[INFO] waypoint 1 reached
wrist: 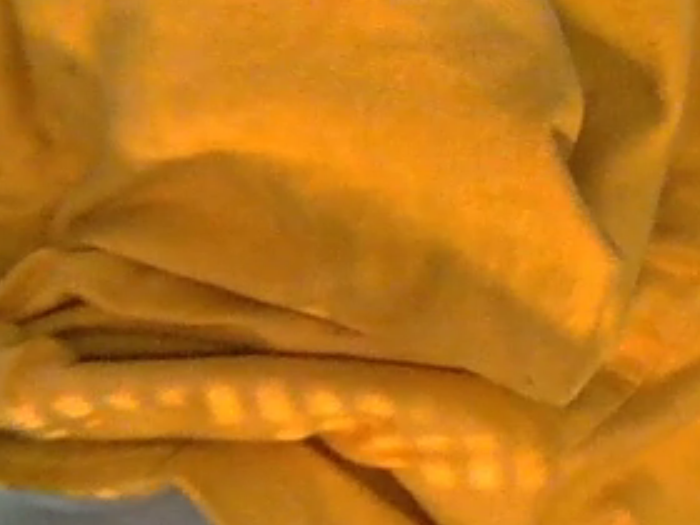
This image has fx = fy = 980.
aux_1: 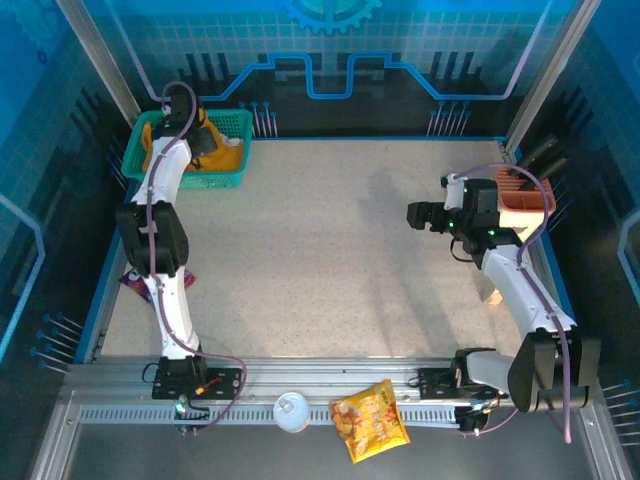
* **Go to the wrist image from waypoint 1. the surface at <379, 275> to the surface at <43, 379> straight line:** 6.2 cm
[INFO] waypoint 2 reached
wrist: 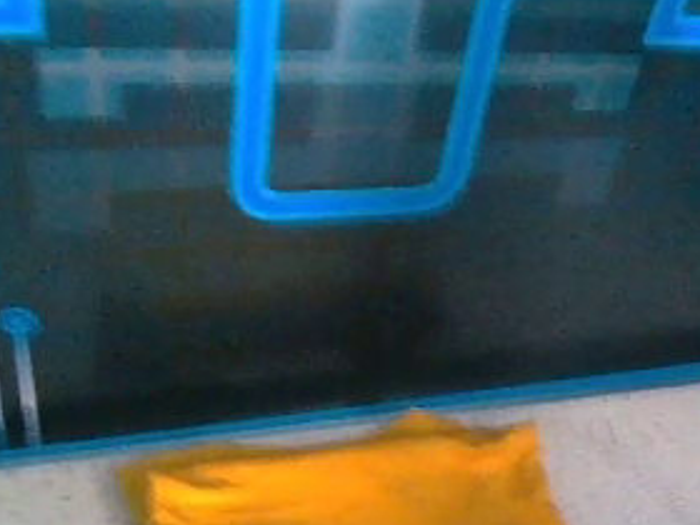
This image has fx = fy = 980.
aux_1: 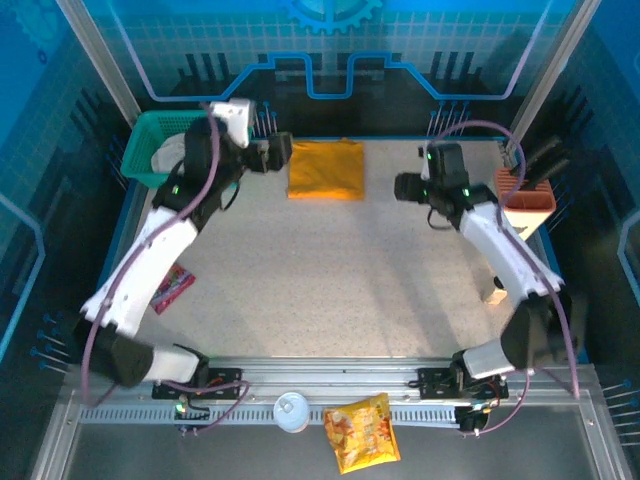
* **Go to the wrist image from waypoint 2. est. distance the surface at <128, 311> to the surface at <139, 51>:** 15.3 cm
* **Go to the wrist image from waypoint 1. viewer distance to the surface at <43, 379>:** 17.7 cm
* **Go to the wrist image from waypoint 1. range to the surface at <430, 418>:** 18.3 cm
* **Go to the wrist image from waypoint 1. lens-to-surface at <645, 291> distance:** 21.0 cm
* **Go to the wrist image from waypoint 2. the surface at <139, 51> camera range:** 45.6 cm
